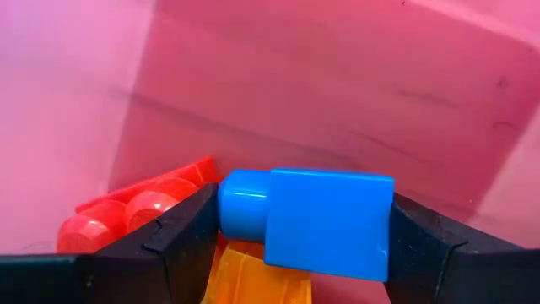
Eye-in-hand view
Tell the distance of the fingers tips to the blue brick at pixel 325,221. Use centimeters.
2.5 cm, roughly.
